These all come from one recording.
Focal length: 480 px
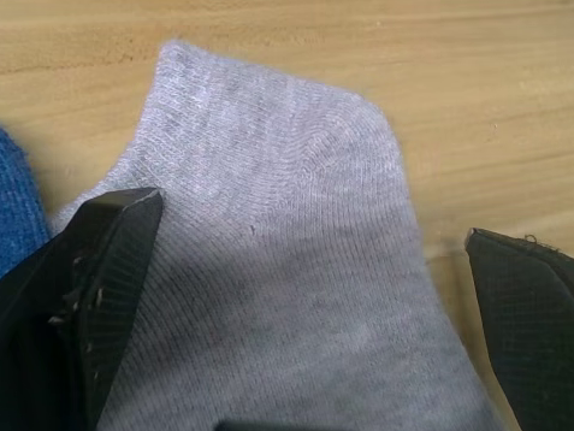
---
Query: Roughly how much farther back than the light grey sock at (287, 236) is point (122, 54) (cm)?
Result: approximately 2.1 cm
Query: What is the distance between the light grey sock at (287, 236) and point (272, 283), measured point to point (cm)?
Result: approximately 1.2 cm
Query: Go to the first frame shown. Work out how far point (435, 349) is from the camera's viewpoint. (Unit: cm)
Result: approximately 10.2 cm
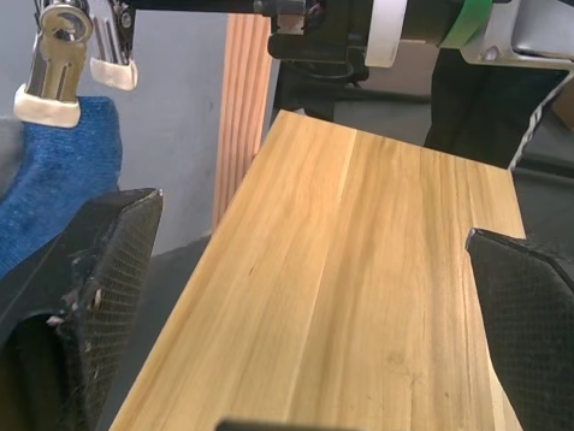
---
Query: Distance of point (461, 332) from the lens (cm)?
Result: approximately 35.8 cm
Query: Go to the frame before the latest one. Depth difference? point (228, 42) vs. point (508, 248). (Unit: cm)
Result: approximately 5.1 cm
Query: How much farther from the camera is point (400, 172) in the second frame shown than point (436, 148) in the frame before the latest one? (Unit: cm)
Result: 37.0 cm
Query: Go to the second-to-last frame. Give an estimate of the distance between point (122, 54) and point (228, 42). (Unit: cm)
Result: approximately 3.2 cm
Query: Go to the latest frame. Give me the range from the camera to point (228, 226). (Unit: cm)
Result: approximately 44.4 cm
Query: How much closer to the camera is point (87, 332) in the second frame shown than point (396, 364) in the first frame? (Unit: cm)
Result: 3.5 cm
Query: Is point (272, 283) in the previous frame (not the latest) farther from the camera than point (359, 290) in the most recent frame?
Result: no
